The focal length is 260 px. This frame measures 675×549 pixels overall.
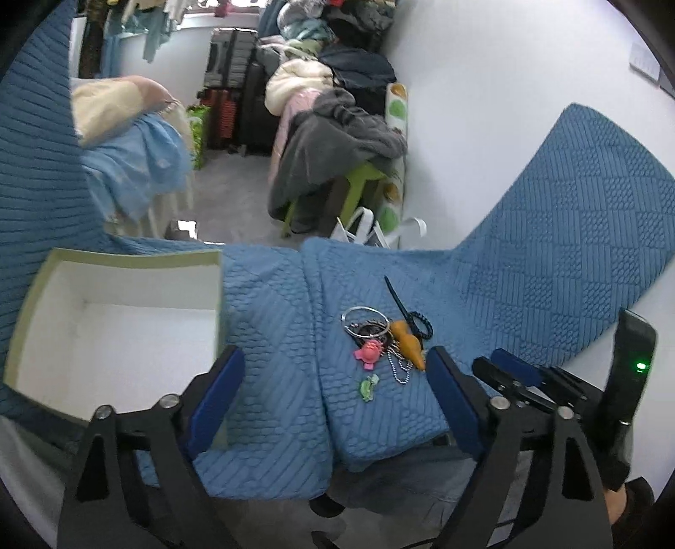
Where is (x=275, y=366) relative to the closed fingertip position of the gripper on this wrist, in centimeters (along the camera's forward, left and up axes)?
(15.7, 6.9, -6.8)

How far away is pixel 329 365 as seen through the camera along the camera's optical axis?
30.6 centimetres

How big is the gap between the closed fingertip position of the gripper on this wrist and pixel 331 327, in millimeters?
215

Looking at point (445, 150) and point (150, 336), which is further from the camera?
point (445, 150)

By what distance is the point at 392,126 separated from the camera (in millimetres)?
898

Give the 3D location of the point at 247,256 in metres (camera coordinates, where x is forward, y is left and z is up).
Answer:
(0.386, 0.134, 0.034)

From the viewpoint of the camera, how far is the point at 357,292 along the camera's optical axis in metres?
0.406

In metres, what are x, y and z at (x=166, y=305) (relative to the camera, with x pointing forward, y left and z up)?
(0.282, 0.216, -0.034)

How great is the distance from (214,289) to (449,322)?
382 millimetres

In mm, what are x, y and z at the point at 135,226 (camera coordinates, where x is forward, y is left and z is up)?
(452, 450, 118)

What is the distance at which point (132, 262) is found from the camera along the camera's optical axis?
0.209 meters

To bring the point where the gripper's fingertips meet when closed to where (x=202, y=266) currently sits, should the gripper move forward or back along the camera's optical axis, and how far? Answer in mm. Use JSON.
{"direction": "forward", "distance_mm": 110}

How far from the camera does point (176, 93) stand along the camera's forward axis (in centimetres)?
138.7

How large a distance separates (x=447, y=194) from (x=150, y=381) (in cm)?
84.0

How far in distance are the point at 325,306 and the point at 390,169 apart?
57.7 cm

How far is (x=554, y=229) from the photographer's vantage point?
338 millimetres

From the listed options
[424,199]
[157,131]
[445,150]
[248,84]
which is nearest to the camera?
[157,131]

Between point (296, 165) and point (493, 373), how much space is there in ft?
2.693

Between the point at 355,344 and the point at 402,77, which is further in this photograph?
the point at 402,77

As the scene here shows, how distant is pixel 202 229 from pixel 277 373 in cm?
89.4

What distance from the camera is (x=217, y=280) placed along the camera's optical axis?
26.2 cm

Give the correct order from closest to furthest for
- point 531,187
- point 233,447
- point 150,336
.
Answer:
point 233,447, point 150,336, point 531,187

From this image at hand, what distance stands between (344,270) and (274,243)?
2.171 feet

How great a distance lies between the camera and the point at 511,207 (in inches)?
16.60

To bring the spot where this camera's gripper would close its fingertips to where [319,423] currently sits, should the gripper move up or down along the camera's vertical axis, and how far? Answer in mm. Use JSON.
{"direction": "down", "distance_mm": 124}

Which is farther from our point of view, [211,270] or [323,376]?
[323,376]

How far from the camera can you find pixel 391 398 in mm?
302
